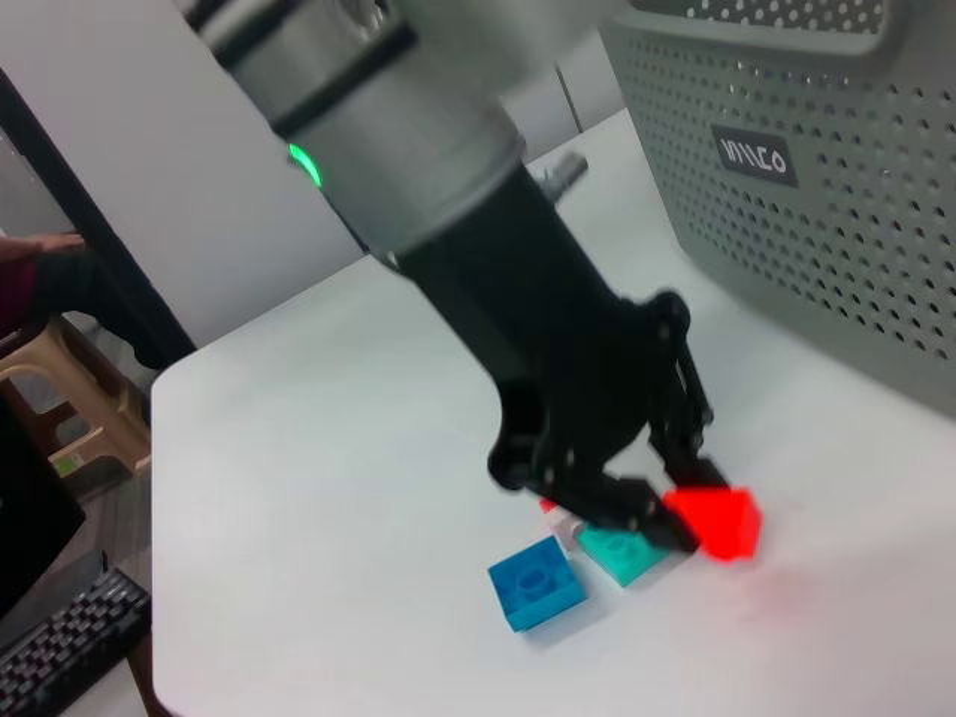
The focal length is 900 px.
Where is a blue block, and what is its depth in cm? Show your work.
Location: (537, 584)
Edge pixels: (500, 604), (573, 564)
Apparent size = √((573 - 500)² + (604 - 564)²) = 83 px
Real size ≈ 3.3 cm
Distance = focal length × real size / apparent size = 900 × 3.3 / 83 = 35.8 cm
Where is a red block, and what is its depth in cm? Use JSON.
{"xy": [717, 523], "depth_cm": 31.2}
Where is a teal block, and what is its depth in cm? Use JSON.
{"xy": [626, 554], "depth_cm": 35.4}
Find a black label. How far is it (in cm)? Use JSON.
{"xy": [761, 154], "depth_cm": 36.5}
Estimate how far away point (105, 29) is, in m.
0.68
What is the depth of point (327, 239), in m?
0.80
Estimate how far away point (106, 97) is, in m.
0.70
